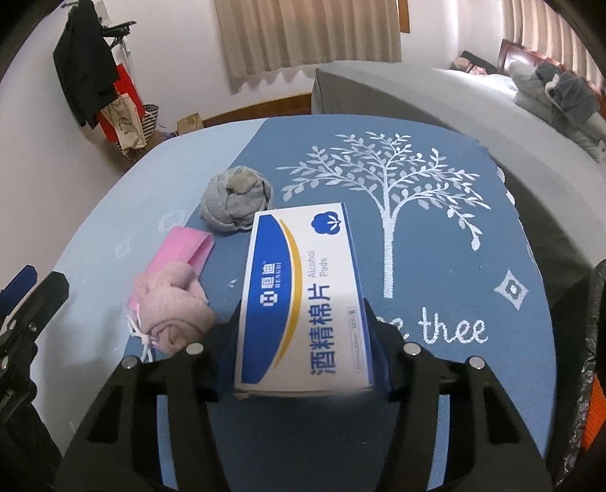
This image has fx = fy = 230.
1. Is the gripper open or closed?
The gripper is partly open, with its jaws on either side of a box.
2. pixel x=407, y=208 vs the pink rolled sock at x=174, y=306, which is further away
Pixel x=407, y=208 is the more distant one.
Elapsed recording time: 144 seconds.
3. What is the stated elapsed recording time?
The stated elapsed recording time is 144 seconds.
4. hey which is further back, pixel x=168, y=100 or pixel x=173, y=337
Pixel x=168, y=100 is further.
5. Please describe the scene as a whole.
A white, blue and yellow box labelled "Alcohol Pads" is positioned between two black gripper jaws above a blue surface decorated with a white tree. To its left are a grey rolled bundle, a pale pink rolled bundle and a flat pink item. In the background are a bed with grey covers, beige curtains and dark clothing hanging by a white wall.
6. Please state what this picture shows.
The picture shows a box of alcohol pads between the jaws of a black gripper, above a blue surface with a white tree design in a bedroom.
